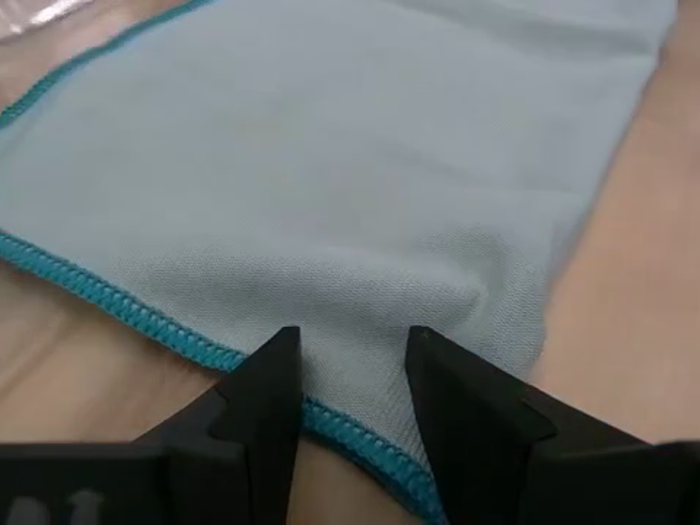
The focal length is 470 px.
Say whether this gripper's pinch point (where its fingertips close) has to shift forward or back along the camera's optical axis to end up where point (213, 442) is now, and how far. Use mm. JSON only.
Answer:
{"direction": "back", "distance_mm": 54}

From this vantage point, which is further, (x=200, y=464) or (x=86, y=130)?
(x=86, y=130)

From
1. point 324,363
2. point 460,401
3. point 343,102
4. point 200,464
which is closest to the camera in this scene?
point 200,464

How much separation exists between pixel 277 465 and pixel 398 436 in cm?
3.4

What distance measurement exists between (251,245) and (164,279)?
2.4 centimetres

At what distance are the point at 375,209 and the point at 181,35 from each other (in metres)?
0.112

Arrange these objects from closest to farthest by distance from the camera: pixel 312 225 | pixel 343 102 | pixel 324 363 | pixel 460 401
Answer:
pixel 460 401 → pixel 324 363 → pixel 312 225 → pixel 343 102

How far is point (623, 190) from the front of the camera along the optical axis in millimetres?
150

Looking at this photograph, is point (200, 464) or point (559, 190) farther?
point (559, 190)

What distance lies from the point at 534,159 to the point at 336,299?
0.086 meters

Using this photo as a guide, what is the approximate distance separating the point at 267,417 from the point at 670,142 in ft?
0.529

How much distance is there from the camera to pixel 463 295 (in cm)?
11.8

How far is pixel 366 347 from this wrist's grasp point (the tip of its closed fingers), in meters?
0.005

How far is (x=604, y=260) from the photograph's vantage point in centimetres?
13.4

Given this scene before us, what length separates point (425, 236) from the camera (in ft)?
0.435

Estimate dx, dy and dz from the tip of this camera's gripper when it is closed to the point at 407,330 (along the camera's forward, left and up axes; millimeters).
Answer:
(5, -13, 4)

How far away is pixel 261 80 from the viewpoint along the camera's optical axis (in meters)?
0.169

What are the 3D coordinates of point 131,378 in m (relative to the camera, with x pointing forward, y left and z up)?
(0.101, 0.049, -0.026)

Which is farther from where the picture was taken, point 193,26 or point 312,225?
point 193,26

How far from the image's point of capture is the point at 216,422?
62mm

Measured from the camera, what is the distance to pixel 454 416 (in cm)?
8.1

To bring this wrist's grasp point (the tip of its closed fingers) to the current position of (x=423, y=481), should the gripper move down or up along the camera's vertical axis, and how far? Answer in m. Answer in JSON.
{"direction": "down", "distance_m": 0.022}

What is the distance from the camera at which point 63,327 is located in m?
0.105

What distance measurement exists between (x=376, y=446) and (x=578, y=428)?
43 mm

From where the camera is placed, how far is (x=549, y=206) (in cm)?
14.3

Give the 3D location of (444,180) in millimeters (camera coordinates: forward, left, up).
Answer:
(148, -28, 25)

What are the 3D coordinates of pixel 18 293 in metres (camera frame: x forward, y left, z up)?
(0.109, 0.082, -0.008)
